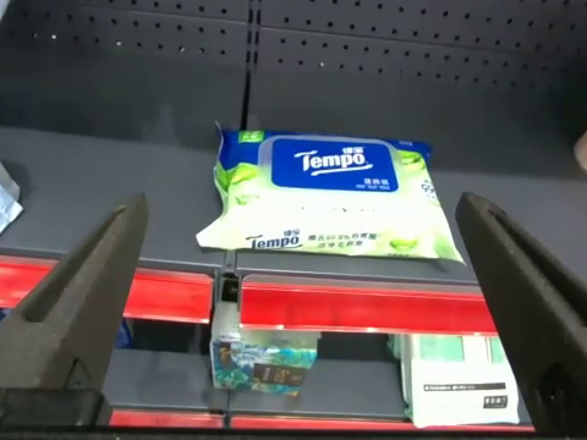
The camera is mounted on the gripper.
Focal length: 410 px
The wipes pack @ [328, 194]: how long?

Approximately 17.2 cm

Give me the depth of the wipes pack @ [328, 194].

Approximately 30.0 cm

